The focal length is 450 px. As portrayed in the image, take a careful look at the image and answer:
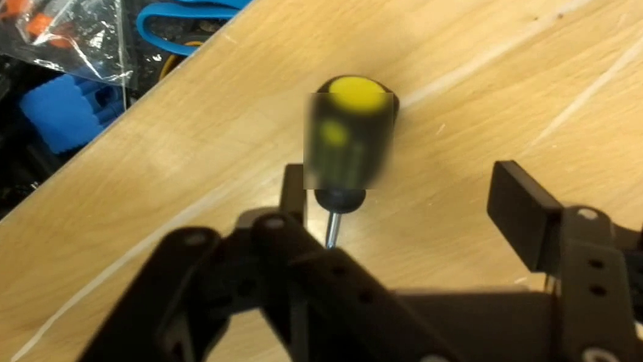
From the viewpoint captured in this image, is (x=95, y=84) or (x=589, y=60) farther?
(x=95, y=84)

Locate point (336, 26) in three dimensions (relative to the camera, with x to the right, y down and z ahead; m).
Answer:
(0.006, -0.064, 0.184)

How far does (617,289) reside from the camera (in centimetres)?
8.0

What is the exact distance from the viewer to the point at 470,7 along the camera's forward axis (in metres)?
0.172

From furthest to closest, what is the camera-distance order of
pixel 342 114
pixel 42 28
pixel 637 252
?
pixel 42 28 > pixel 342 114 > pixel 637 252

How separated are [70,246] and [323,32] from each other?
0.652 feet

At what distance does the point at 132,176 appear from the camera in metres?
0.238

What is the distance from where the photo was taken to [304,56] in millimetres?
192

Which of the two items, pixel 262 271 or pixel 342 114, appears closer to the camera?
pixel 262 271

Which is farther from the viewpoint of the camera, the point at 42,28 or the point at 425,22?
the point at 42,28

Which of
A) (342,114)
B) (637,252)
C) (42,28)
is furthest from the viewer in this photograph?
(42,28)

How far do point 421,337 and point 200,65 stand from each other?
0.168 metres

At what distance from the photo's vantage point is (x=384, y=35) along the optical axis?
0.183m

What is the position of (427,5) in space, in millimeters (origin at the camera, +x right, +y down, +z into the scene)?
(42, -69, 174)

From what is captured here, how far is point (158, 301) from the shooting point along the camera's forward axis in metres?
0.087

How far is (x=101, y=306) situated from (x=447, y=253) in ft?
0.723

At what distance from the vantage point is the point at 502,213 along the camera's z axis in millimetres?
145

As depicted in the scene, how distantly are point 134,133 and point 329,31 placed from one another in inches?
4.36

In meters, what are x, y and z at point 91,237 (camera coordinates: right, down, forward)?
(-0.133, 0.033, 0.265)

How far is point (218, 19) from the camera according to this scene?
0.290m

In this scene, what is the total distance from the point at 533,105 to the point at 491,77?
0.022 m

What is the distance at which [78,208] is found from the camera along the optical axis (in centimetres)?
25.6

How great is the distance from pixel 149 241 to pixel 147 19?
147 millimetres
